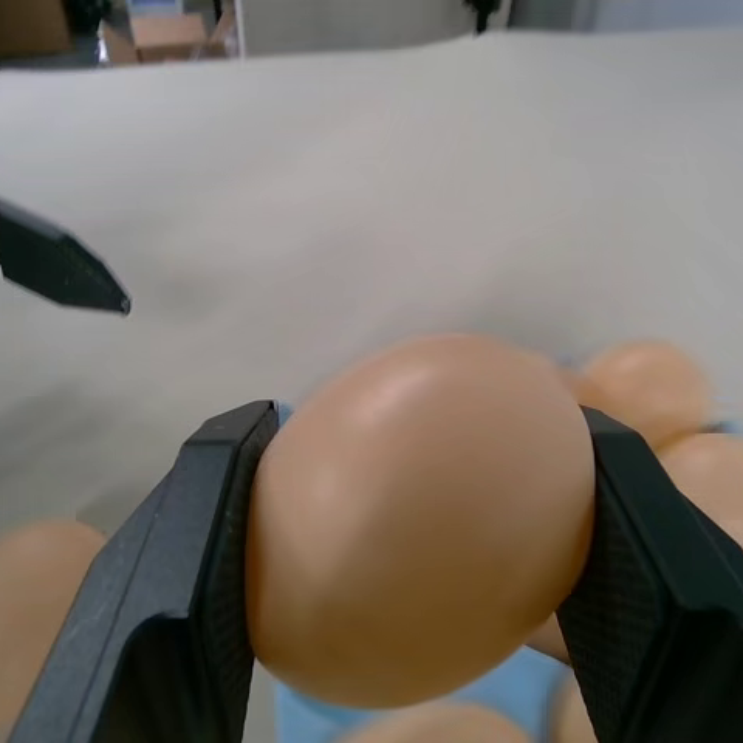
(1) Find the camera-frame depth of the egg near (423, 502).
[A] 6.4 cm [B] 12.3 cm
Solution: A
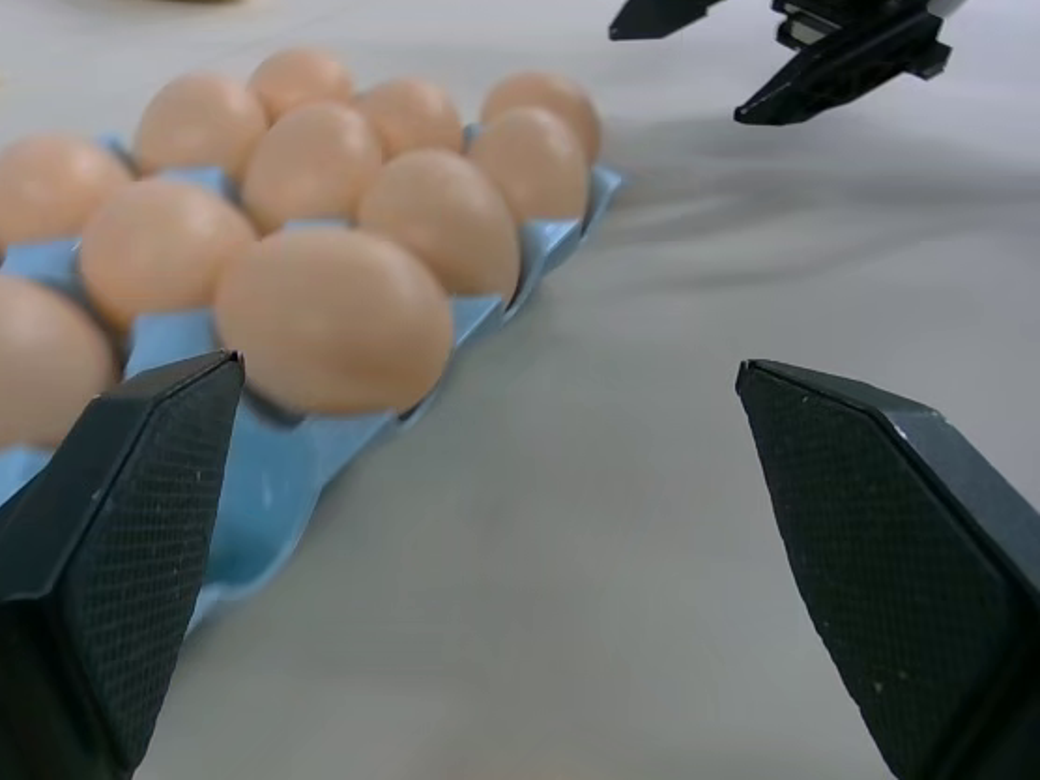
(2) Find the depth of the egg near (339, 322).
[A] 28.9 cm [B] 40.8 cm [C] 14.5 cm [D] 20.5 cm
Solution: C
